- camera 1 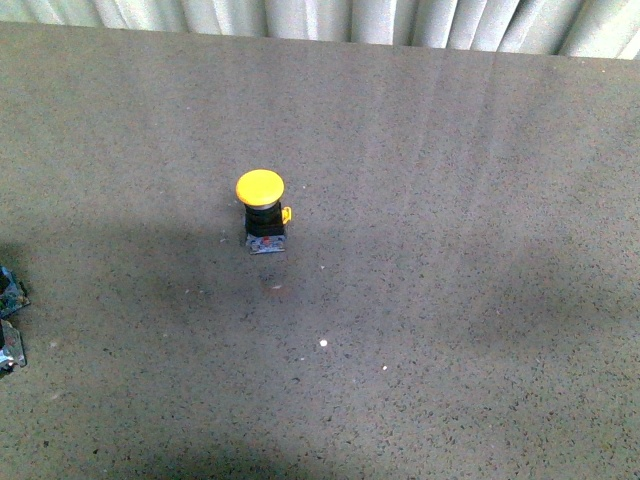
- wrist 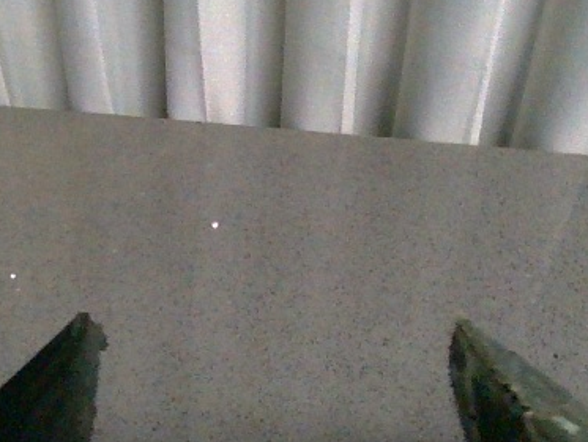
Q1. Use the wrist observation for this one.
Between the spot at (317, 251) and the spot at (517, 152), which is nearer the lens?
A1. spot at (317, 251)

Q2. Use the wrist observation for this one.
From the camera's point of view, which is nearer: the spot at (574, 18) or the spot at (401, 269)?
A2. spot at (401, 269)

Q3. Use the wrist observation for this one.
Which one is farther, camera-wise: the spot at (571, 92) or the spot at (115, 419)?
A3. spot at (571, 92)

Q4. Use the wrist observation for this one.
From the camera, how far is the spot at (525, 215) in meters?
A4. 0.603

